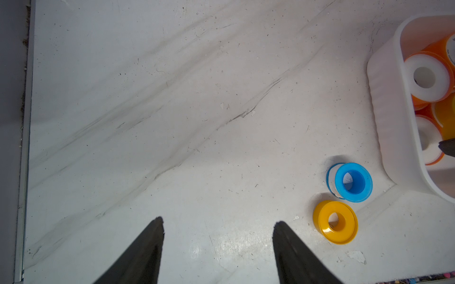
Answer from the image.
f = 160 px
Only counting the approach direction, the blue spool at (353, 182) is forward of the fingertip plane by 13.6 centimeters.
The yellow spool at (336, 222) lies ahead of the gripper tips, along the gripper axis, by 10.4 centimeters.
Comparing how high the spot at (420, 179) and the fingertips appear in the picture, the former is higher.
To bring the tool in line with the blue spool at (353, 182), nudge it right.
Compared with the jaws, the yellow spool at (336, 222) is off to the right.
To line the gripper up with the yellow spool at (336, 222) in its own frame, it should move 17.5 centimeters to the right and 13.1 centimeters down.
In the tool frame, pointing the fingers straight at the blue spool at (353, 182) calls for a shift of 20.7 centimeters to the right and 8.4 centimeters down.
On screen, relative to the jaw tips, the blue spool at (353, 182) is higher.
